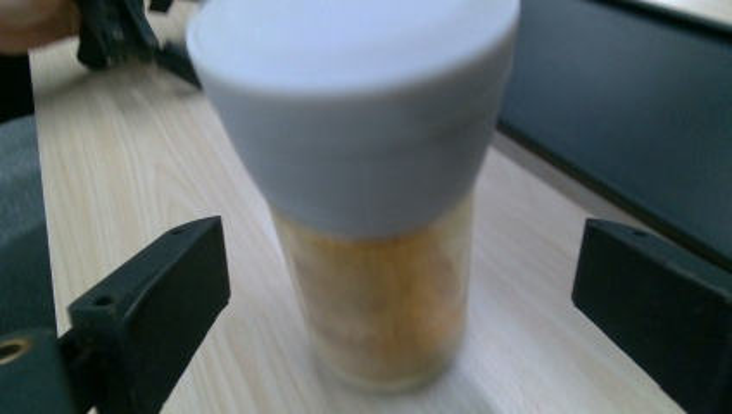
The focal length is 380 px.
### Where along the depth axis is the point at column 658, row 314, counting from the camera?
It's about 7.7 centimeters away.

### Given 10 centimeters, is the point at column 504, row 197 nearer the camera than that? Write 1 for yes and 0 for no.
0

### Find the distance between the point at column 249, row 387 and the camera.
Approximately 15.0 centimeters.

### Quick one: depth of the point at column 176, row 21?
38.3 centimeters, roughly.

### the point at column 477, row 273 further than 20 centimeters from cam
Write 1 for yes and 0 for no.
0

